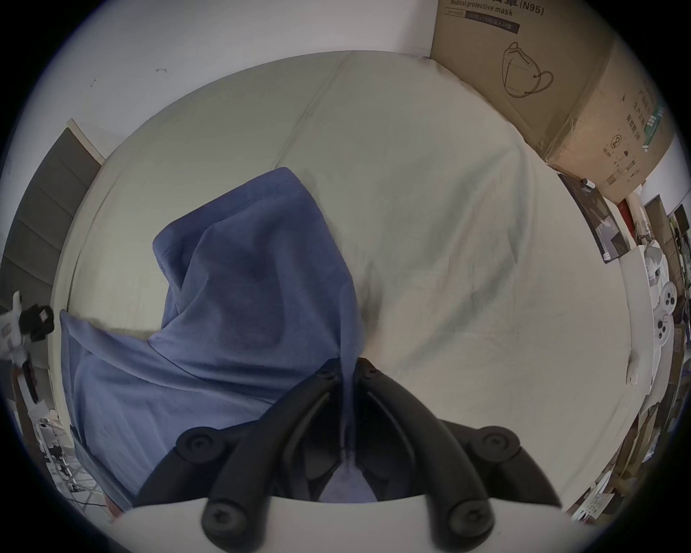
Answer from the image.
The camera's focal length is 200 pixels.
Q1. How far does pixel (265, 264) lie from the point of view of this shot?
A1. Estimated at 145 millimeters.

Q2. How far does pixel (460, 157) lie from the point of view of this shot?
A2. Estimated at 170 millimeters.

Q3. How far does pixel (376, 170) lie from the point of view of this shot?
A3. Estimated at 162 millimeters.

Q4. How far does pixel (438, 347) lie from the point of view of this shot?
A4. Estimated at 116 millimeters.

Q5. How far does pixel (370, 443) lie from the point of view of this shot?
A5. Estimated at 70 millimeters.

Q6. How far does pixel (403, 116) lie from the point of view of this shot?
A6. Estimated at 196 millimeters.

